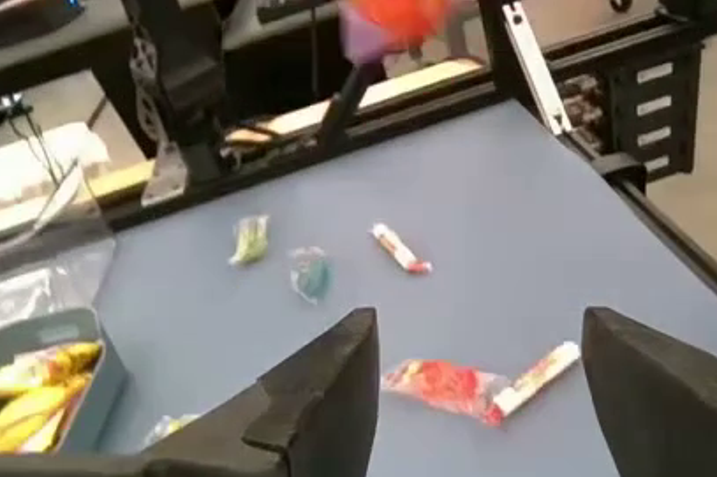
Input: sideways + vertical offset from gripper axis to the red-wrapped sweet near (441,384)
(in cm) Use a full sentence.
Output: The sideways and vertical offset from the gripper's axis to the red-wrapped sweet near (441,384) is 0.2 cm to the left and 14.9 cm down.
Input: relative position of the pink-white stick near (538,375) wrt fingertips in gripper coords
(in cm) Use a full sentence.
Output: Relative to the gripper's fingertips, the pink-white stick near (538,375) is positioned 5.6 cm to the right, 13.5 cm down and 19.9 cm forward.
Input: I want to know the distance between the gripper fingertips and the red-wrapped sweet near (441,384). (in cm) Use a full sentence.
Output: The separation between the fingertips and the red-wrapped sweet near (441,384) measures 25.9 cm.
